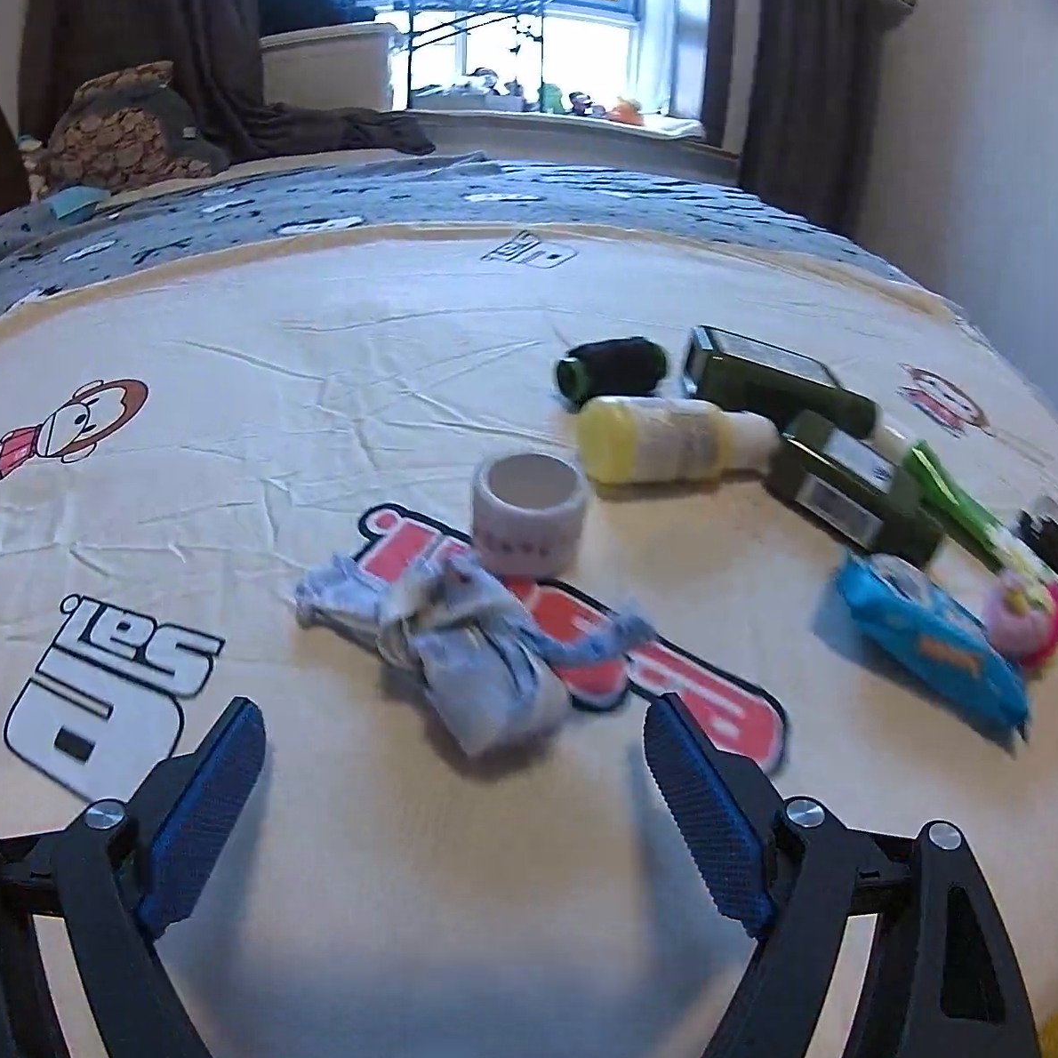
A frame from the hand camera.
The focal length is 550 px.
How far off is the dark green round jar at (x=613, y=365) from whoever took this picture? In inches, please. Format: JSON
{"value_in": 8.5}
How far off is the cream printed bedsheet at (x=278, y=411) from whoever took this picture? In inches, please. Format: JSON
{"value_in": 9.3}
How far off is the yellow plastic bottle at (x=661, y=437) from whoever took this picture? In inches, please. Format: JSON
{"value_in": 6.8}
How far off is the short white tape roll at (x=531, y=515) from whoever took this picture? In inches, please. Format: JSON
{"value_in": 5.7}
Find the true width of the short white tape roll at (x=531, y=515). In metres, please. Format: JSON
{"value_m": 0.032}
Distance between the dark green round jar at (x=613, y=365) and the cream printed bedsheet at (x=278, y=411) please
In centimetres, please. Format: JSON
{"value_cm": 15.0}
